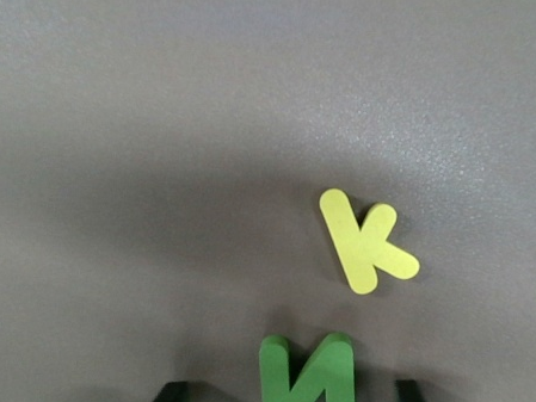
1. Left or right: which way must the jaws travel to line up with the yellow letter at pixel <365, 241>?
Should be right.
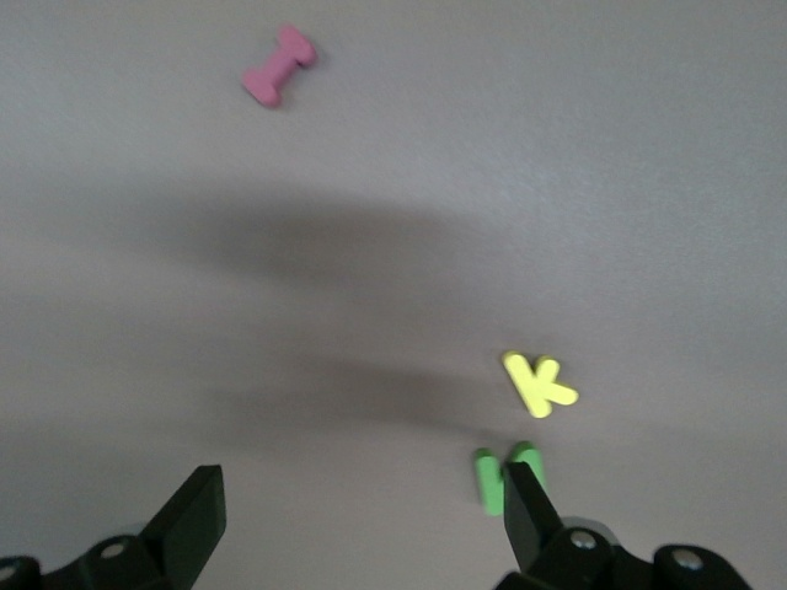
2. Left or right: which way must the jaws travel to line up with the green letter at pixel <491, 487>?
Should be right.
